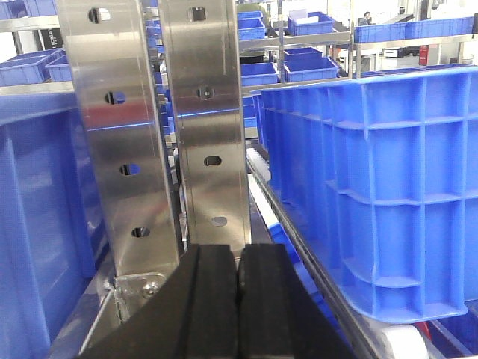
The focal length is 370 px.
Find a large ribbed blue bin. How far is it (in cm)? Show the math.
Pixel: (381, 188)
Edges: (365, 78), (391, 321)
Size in the image = √((391 − 365)² + (321 − 78)²) = 244 px
Physical size ≈ 15.6 cm
Depth = focal length × physical size / size in the image = 370 × 15.6 / 244 = 23.7 cm
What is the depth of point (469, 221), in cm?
23.4
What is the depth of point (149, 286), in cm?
28.2
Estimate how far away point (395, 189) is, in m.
0.231
